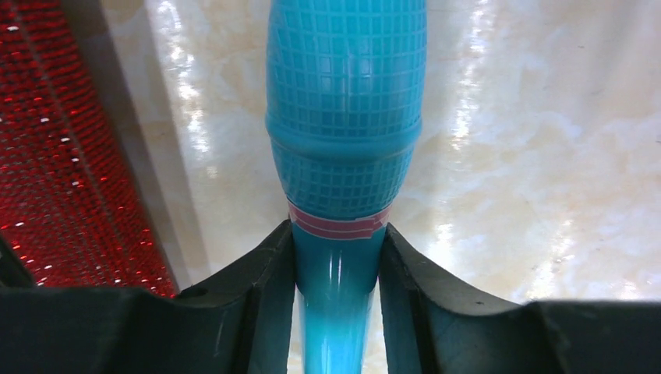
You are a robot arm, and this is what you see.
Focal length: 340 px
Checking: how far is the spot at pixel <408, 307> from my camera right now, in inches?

3.2

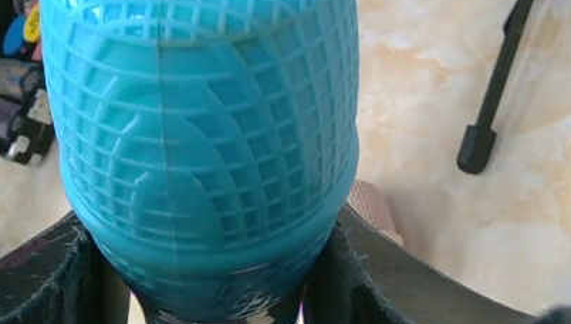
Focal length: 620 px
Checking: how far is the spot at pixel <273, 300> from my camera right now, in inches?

3.7

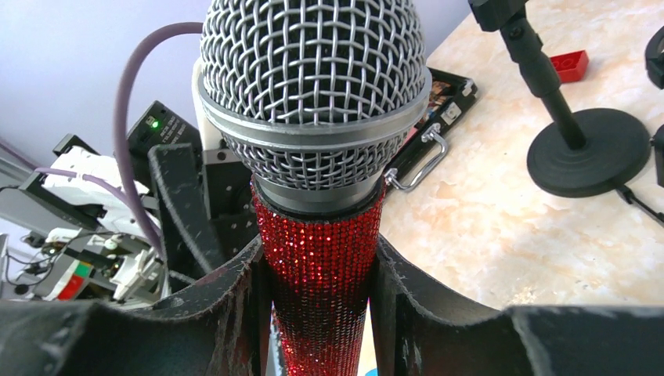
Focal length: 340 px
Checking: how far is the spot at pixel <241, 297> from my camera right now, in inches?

3.2

